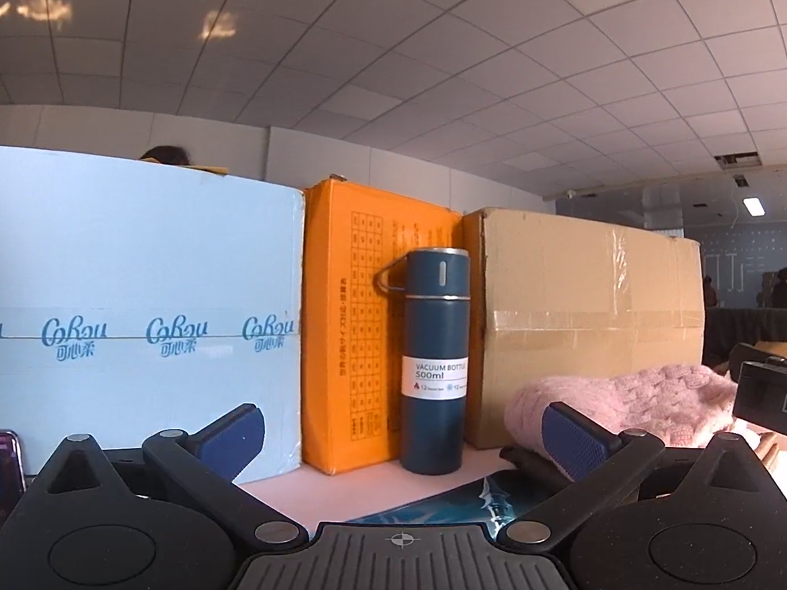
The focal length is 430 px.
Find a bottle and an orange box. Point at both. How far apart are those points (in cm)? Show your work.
Bottle: pixel (438, 361), depth ≈ 39.5 cm
Orange box: pixel (357, 332), depth ≈ 40.8 cm
Difference in the image plane ≈ 8.0 cm
Depth difference = 40.8 − 39.5 = 1.3 cm
Straight-line distance = √(difference in the image plane² + depth difference²) = √(8.0² + 1.3²) = 8.1 cm
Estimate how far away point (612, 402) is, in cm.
33.5
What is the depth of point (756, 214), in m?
4.658
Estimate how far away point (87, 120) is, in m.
2.837
